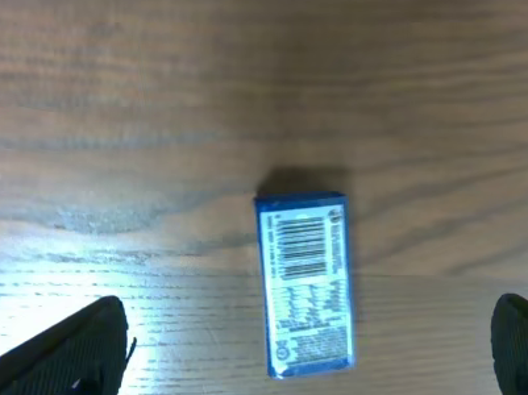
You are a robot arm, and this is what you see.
Determine whether the gripper is lined up with the blue packet at (x=302, y=219) to a tolerance of 1.2 in.
a) No b) Yes
b
